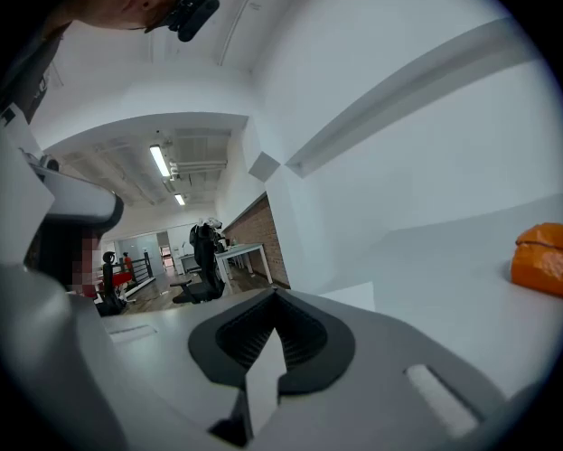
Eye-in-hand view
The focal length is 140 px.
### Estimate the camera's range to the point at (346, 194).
908 millimetres.

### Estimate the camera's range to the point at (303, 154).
1049 millimetres.

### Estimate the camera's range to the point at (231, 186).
3113 millimetres.

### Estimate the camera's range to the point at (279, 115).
1047 millimetres.

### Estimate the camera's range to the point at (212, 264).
1563 millimetres.

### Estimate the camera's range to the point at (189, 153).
2776 millimetres.

